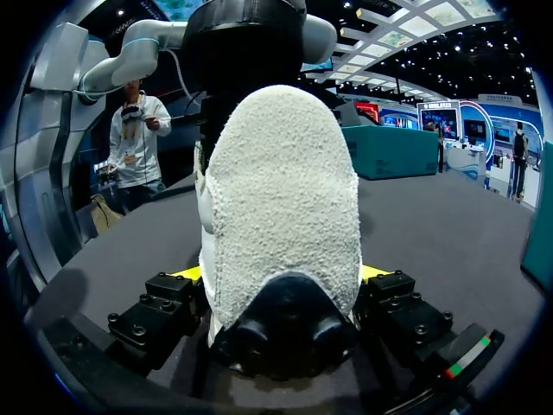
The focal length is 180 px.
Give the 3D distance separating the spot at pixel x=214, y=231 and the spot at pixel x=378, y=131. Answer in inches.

17.9

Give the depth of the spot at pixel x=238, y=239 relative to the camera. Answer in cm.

6.1

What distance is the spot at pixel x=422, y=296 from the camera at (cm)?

9.4

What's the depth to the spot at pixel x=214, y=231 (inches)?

2.5

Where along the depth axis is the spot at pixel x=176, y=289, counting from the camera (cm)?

6.3

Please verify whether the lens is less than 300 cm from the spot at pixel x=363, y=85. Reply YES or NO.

NO.

